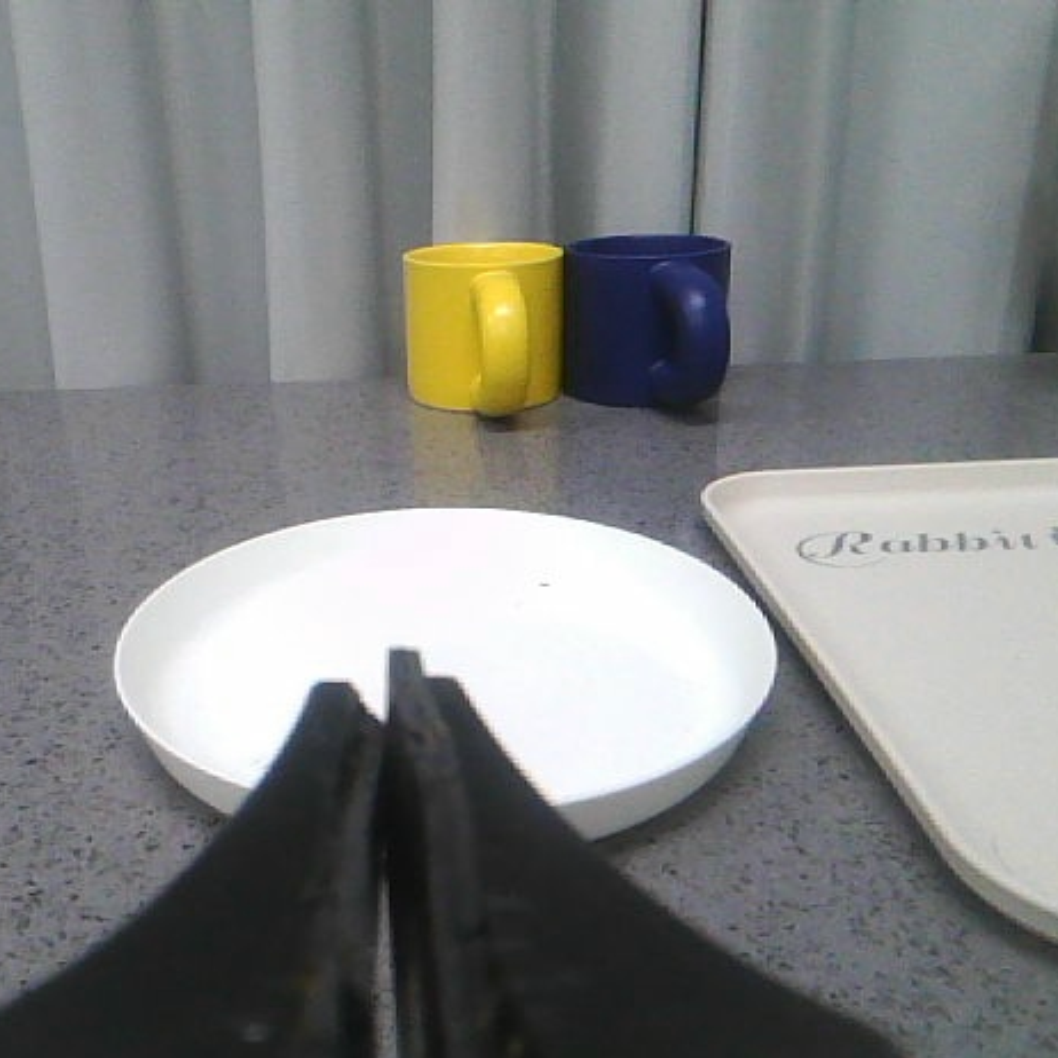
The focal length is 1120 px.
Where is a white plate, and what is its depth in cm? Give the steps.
Position in the image: (614, 662)
Edge pixels: (118, 644), (767, 689)
Size in the image = sqrt((767 - 118)^2 + (689 - 644)^2) = 651 px
True size ≈ 17.9 cm
Depth = focal length * true size / size in the image = 1120 * 17.9 / 651 = 30.8 cm
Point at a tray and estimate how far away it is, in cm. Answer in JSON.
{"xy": [940, 589], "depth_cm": 37.0}
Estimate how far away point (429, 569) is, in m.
0.405
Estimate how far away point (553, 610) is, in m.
0.376
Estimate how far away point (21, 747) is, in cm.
30.9
